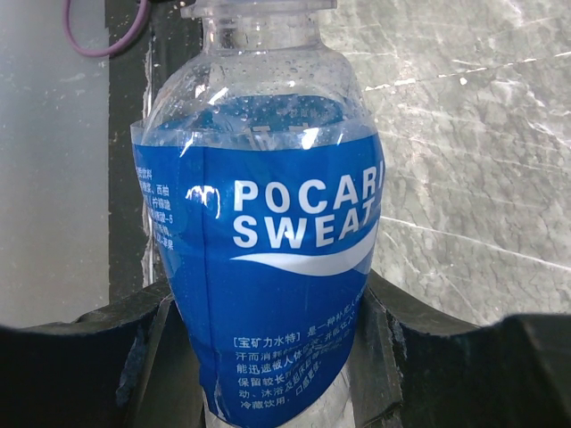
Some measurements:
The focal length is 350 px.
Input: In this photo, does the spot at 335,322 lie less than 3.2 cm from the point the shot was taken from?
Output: No
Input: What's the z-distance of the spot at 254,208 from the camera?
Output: It's roughly 6.5 cm from the lens.
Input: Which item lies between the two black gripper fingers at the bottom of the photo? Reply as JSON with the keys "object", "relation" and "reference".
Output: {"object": "bottle", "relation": "between", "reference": "black gripper fingers"}
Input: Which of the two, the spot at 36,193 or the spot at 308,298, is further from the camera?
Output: The spot at 36,193.
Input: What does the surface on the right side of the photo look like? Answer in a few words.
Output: Grey, marble-patterned surface with pale veins
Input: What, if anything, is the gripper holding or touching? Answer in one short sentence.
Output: The gripper is holding a clear plastic Pocari Sweat bottle with a blue label.
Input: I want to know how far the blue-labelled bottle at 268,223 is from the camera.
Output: Maybe 6.5 cm.
